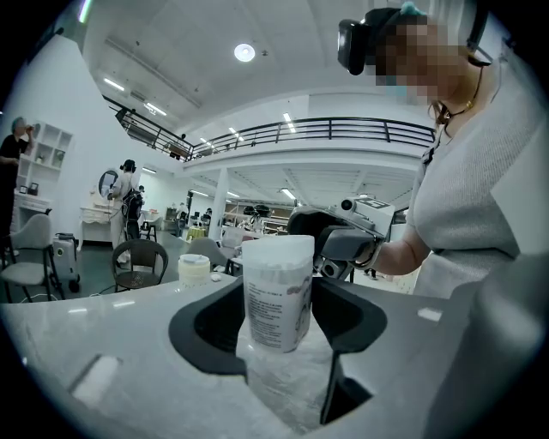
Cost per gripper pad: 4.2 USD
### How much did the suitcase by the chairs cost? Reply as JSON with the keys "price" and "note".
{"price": null, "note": "The photo doesn't show what it cost, so I can't tell."}

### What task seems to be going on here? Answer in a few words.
Gripping a white container at a table

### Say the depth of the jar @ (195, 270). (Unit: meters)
~0.28 m

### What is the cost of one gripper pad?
One gripper pad costs 4.2 USD.

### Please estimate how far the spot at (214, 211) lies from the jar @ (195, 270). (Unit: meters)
~3.39 m

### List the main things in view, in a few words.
Gripper, white containers, table, chairs, suitcase, shelves, railing, people

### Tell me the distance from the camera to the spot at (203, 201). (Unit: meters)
~6.06 m

